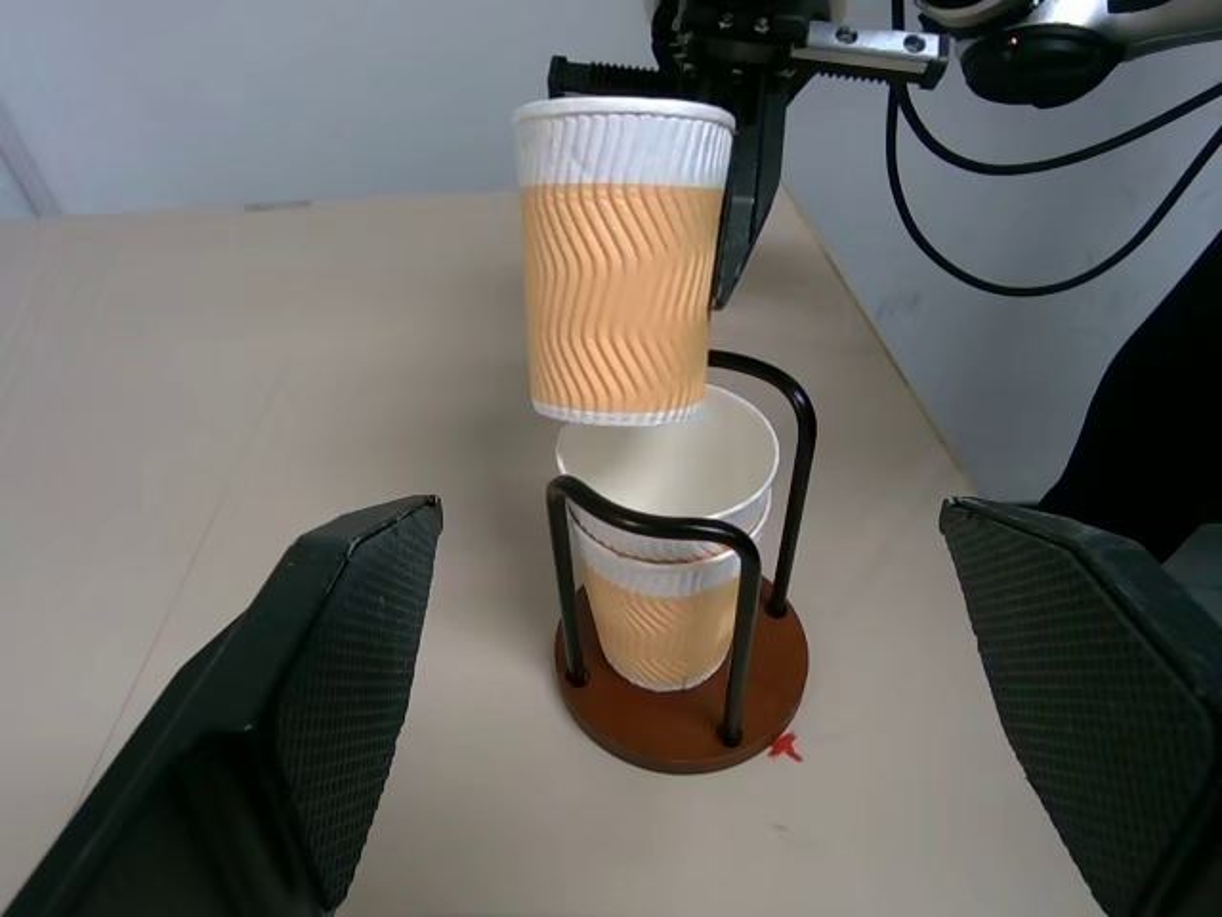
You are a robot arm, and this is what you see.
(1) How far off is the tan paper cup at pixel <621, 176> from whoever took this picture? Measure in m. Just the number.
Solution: 0.192
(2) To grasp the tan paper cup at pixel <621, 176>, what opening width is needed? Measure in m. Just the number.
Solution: 0.053
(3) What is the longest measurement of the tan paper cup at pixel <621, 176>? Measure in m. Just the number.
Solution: 0.085
